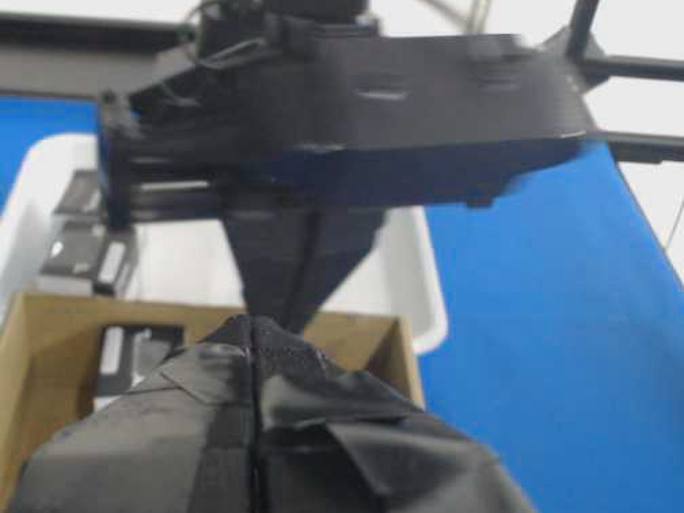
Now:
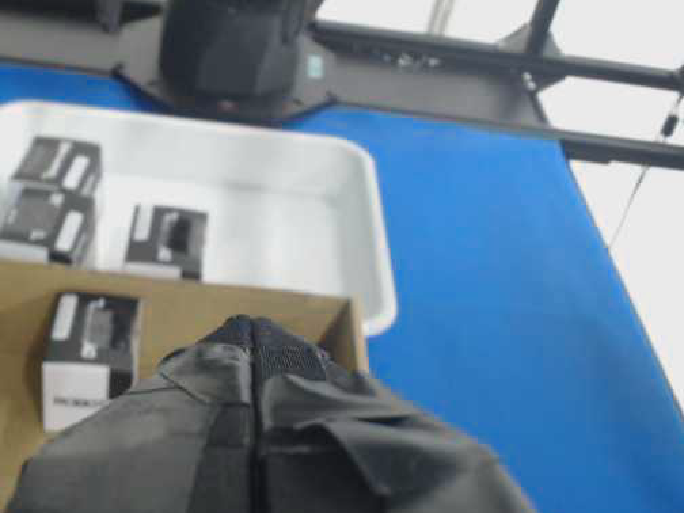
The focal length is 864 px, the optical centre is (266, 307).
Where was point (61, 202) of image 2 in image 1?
[103, 234]
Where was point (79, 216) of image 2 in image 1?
[121, 247]
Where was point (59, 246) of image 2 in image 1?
[102, 278]
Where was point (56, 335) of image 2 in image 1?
[105, 369]
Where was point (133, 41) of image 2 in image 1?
[167, 67]
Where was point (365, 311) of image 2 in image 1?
[415, 329]
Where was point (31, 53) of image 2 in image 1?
[70, 87]
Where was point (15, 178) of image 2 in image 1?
[57, 212]
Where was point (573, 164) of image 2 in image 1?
[623, 167]
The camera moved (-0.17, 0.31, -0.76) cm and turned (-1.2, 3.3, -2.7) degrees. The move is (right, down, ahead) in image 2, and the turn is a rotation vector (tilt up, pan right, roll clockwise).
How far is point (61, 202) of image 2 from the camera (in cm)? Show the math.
Same point in image 1: (103, 234)
Lens distortion: small
Corrected for the turn = (103, 234) rotated by (1.2, -3.3, 2.7) degrees = (55, 206)
Parallax in x = 55 - 61 = -6 px, too small to triangulate
Estimated depth ~ 51.0 cm
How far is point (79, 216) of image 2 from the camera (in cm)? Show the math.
Same point in image 1: (121, 247)
Lens distortion: small
Corrected for the turn = (121, 247) rotated by (1.2, -3.3, 2.7) degrees = (72, 220)
Parallax in x = 72 - 79 = -7 px, too small to triangulate
Estimated depth ~ 50.3 cm
